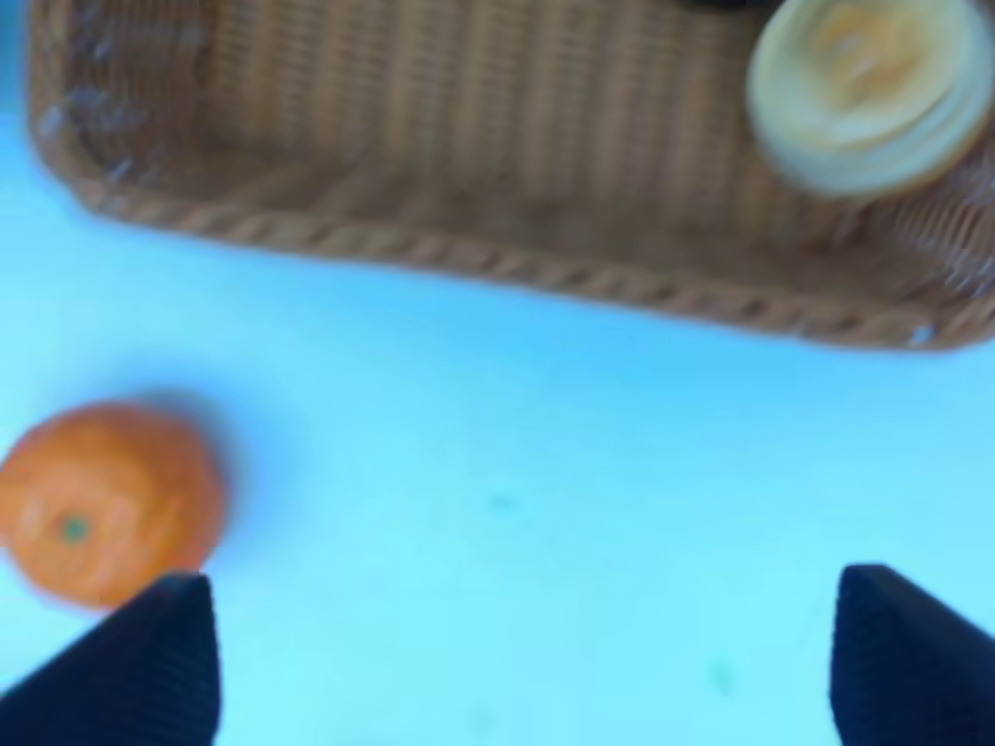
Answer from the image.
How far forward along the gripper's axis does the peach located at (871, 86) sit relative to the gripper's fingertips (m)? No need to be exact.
0.20 metres more.
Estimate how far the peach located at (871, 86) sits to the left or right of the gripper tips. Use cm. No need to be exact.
It's 11 centimetres to the right.
